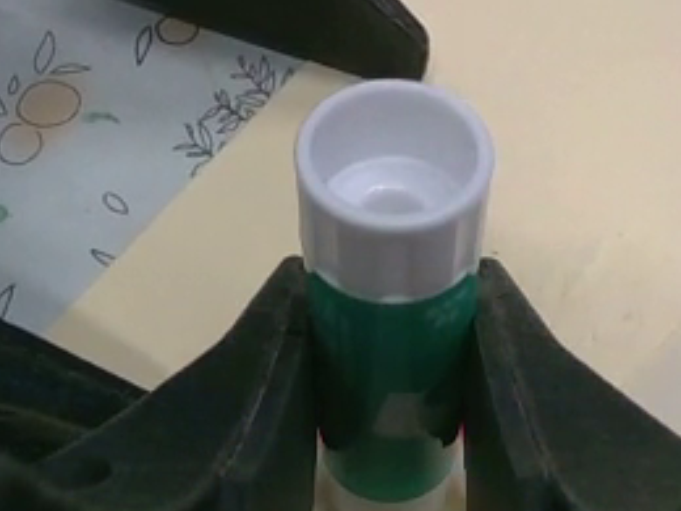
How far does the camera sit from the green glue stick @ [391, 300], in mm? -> About 104 mm.
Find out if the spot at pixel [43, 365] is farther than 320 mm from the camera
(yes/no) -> No.
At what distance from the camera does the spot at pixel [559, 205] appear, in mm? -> About 178 mm.
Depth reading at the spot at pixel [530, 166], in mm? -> About 182 mm.
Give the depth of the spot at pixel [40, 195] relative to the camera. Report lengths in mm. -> About 193 mm.
